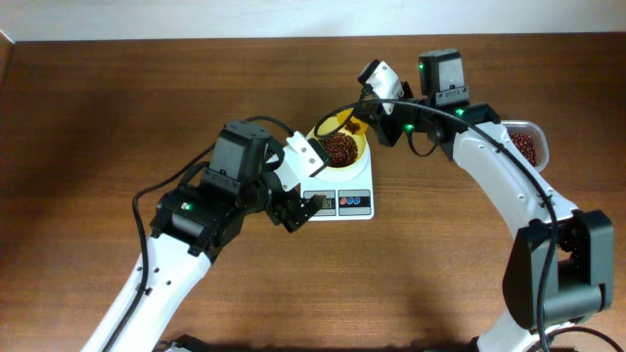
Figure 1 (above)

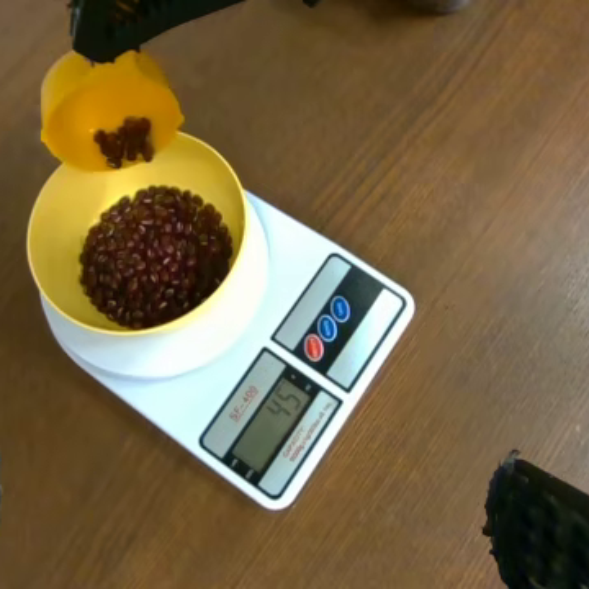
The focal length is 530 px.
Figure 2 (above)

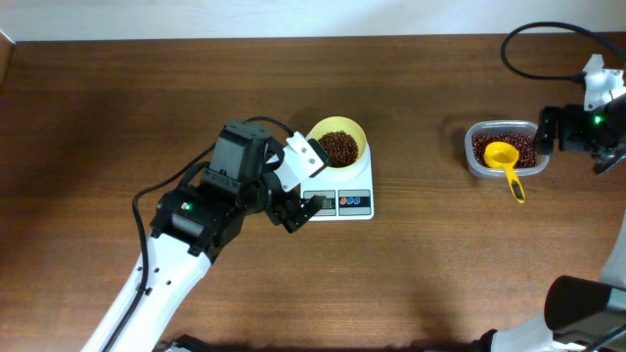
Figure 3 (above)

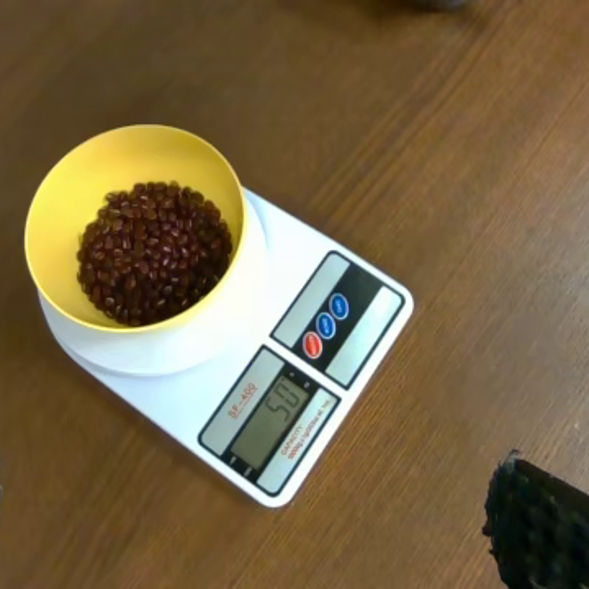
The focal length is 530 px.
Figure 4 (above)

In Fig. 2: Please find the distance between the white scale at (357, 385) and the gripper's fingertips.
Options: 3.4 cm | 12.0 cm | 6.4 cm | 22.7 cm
22.7 cm
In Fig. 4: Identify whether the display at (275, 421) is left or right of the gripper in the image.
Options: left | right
right
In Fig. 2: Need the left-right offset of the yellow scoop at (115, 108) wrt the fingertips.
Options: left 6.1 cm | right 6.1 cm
left 6.1 cm
